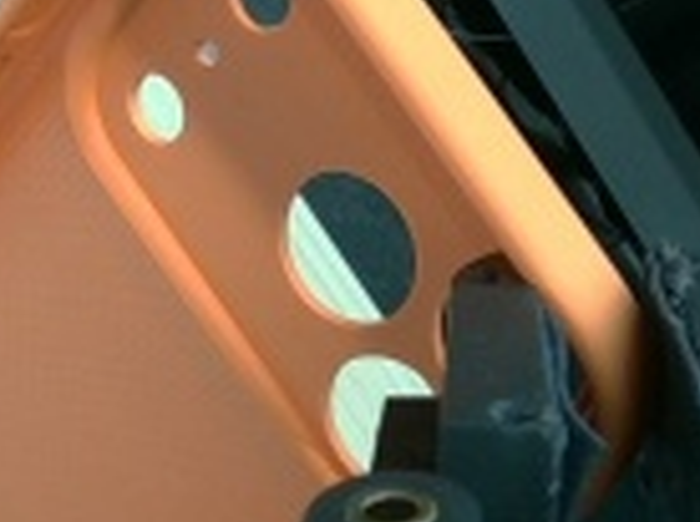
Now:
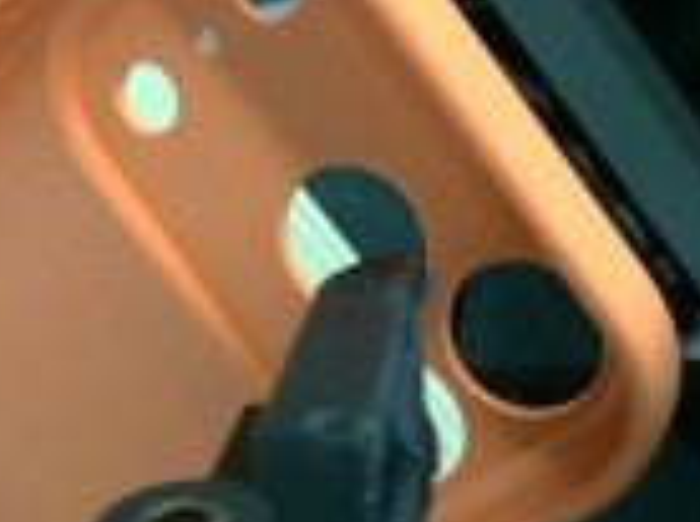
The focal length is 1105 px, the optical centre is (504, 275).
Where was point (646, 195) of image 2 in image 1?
[651, 236]
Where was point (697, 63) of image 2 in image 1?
out of view
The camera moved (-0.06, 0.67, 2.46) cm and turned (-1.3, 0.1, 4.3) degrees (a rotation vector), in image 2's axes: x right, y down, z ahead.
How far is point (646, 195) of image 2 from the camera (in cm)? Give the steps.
In image 1: (651, 236)
Lens distortion: small
Corrected for the turn = (651, 236) rotated by (1.3, -0.1, -4.3) degrees = (645, 200)
Shift in y = 200 - 195 = 5 px, too small to triangulate
Depth by eye ~ 161.6 cm
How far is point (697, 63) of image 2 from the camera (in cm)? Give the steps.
In image 1: out of view, so can't triangulate
Depth by eye ~ 175.2 cm
